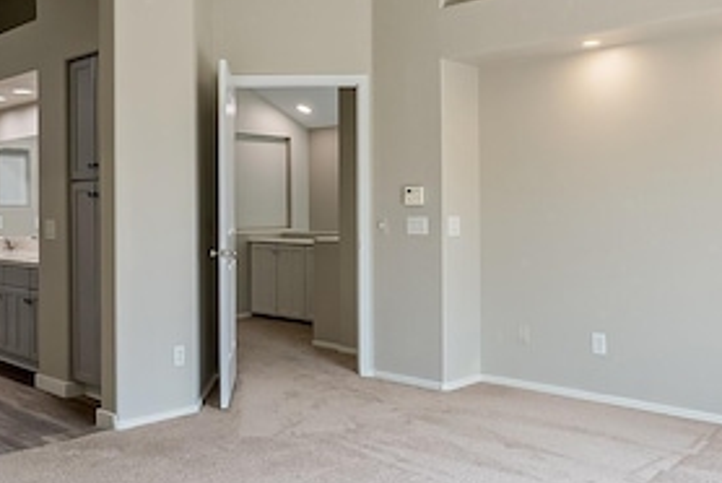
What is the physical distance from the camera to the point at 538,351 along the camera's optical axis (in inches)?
197

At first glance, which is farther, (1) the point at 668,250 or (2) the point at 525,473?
(1) the point at 668,250

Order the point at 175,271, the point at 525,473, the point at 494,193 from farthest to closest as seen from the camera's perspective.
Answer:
the point at 494,193 → the point at 175,271 → the point at 525,473

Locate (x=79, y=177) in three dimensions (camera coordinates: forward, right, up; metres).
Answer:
(4.61, -1.76, 0.40)

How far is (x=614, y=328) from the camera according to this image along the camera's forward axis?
15.4 ft

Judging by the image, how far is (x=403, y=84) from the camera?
5005mm

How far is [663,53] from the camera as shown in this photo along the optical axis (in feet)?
14.5

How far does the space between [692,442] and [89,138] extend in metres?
3.74

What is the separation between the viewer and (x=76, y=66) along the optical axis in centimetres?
463

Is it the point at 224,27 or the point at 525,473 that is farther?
the point at 224,27

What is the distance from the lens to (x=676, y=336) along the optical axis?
4.45 m

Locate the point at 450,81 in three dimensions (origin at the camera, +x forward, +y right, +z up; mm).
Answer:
(4903, 561, 1030)

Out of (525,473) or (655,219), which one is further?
(655,219)

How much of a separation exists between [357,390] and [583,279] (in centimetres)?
157

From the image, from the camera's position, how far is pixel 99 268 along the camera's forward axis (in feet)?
14.4

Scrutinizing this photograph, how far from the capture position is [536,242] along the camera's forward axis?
4.98 meters

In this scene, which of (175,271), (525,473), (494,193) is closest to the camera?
(525,473)

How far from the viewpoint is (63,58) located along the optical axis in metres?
4.65

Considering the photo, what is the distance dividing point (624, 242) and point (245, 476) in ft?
8.64

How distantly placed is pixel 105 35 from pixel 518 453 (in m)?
3.02

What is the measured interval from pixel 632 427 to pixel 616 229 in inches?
45.3

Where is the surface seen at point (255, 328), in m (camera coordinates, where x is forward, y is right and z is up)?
(7.43, -1.05, -0.84)

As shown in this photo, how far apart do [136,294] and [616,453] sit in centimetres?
256
